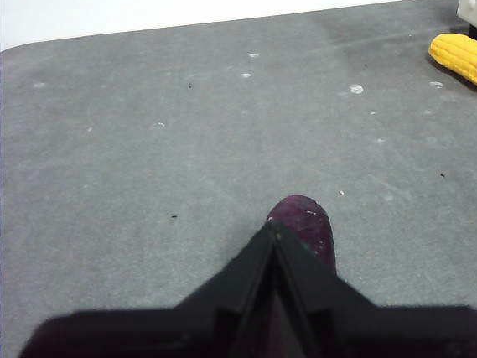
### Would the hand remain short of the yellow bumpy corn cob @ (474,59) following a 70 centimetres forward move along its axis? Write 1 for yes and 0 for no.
0

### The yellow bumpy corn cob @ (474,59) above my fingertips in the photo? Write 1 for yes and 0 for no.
1

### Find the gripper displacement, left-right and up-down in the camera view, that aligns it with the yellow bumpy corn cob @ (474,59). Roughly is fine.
22 centimetres to the right, 2 centimetres up

